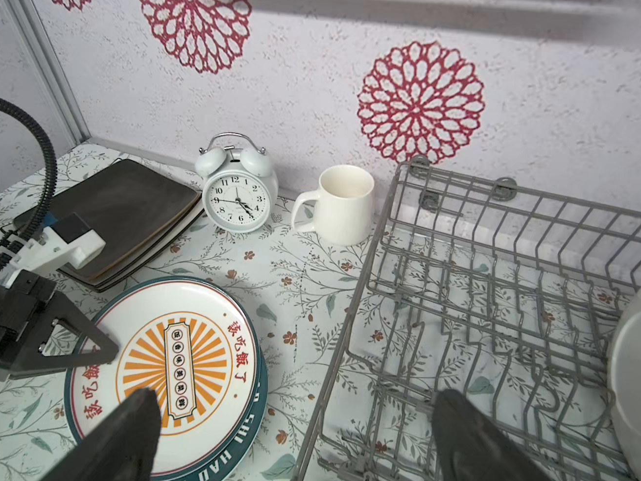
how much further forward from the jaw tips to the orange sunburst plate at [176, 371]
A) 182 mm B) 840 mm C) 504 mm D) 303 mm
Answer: A)
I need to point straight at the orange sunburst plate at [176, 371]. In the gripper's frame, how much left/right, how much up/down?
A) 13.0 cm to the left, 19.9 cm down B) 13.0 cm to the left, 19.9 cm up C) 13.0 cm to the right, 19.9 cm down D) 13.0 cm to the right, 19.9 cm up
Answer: A)
